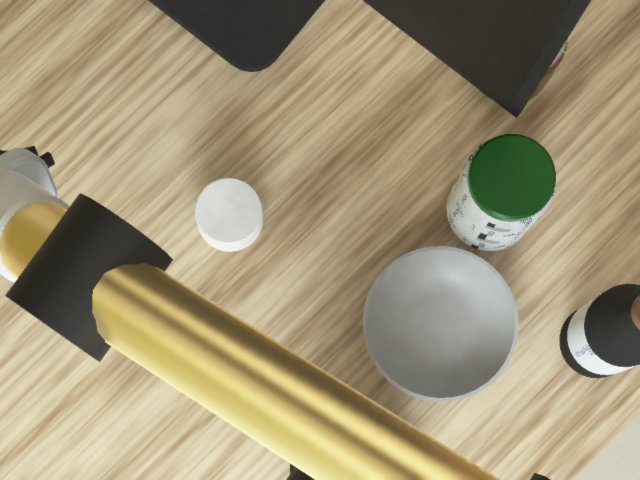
Question: Work out how far the point at (479, 174) is from the camera's viewpoint. A rough figure will do.
Answer: About 1.3 m

Question: Work out how far the jar near (501, 192) is from the camera's viewpoint. A rough figure will do.
Answer: About 1.3 m

Question: Work out how far the point at (478, 368) is from the camera's viewpoint. A rough figure will do.
Answer: About 1.4 m

Question: Work out how far the bowl near (440, 323) is from the camera's viewpoint. A rough figure will do.
Answer: About 1.4 m

